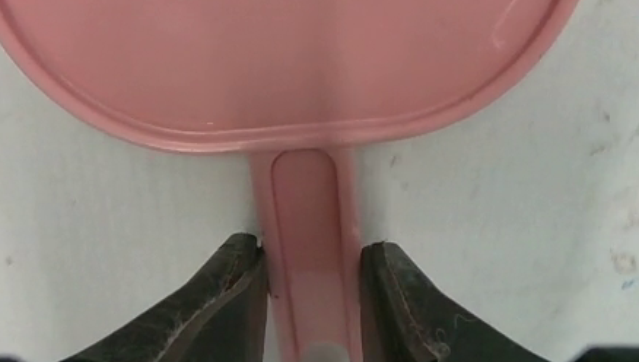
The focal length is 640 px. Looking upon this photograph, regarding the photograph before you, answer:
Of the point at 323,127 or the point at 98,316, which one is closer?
the point at 323,127

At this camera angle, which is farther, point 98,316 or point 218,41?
point 98,316

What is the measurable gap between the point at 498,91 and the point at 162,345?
3.37 inches

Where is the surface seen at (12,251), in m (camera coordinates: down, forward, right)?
(0.017, 0.154, -0.075)

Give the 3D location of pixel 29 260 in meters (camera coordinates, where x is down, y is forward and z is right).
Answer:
(0.020, 0.156, -0.071)

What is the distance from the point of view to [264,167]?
141 millimetres

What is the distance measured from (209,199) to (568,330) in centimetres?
10.3

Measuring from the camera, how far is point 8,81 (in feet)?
0.451

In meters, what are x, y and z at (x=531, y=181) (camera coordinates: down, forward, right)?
(0.000, 0.153, 0.051)

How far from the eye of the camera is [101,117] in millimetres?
132

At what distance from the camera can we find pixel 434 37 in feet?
0.424

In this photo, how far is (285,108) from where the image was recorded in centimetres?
13.4

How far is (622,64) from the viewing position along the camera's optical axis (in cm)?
14.1

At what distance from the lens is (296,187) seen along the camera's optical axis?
0.144 m

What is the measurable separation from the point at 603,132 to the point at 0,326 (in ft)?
0.517

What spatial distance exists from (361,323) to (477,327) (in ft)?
0.227

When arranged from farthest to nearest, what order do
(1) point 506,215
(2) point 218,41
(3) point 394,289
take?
(1) point 506,215
(2) point 218,41
(3) point 394,289

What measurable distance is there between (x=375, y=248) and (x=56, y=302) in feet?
0.278

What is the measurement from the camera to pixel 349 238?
148 millimetres

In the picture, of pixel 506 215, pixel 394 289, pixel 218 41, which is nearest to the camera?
pixel 394 289

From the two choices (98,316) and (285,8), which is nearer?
(285,8)

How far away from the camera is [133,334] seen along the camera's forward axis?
89 mm

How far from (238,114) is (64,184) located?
4.7 cm
